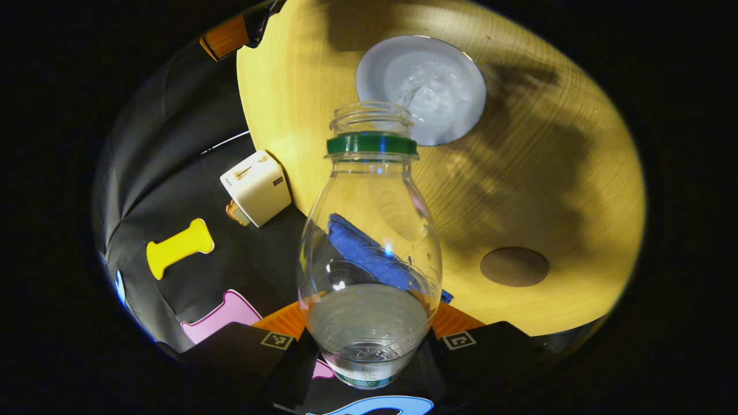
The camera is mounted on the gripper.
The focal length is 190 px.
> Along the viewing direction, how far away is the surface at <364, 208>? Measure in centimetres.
7.3cm.
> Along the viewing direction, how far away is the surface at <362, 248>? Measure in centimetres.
7.1cm.
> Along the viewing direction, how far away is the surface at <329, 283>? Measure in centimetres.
7.1cm.
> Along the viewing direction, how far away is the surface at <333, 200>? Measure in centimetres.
7.6cm.
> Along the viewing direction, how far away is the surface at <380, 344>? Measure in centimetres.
6.4cm.
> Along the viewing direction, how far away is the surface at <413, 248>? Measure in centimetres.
7.4cm.
